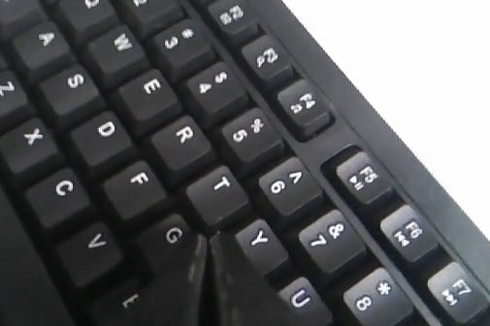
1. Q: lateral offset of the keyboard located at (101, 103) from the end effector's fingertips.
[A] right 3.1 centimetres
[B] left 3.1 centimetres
B
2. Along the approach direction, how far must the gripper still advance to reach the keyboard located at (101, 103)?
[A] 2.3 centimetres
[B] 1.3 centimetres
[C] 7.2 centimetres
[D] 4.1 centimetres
D
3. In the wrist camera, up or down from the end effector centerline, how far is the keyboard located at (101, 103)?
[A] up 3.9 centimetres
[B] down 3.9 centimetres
A
